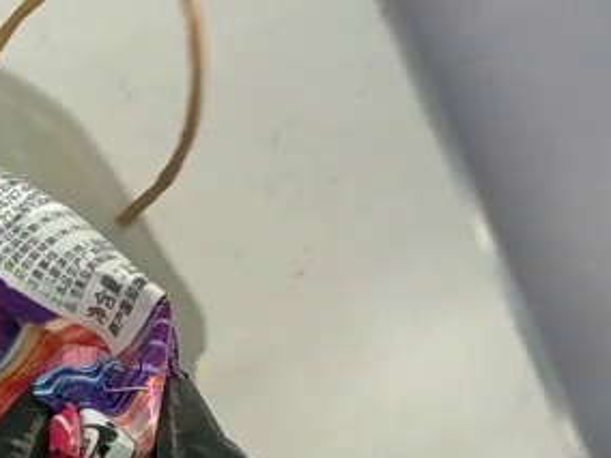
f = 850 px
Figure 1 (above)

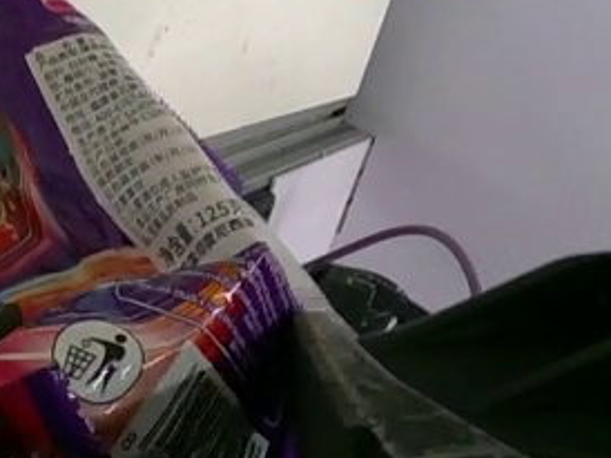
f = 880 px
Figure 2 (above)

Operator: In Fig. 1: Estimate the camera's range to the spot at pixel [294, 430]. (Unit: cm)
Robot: 60.5
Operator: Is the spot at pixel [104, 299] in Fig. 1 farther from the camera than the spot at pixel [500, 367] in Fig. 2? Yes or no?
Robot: no
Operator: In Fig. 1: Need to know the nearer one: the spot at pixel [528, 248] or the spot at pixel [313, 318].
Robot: spot at pixel [313, 318]
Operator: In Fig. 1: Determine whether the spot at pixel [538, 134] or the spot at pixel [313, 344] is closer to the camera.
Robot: spot at pixel [313, 344]
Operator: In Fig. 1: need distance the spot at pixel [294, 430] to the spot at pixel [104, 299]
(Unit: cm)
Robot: 48.6
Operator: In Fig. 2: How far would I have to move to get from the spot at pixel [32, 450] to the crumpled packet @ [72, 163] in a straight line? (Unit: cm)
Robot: 5.6
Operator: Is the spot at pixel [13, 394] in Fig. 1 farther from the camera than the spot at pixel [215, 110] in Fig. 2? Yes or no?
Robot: no
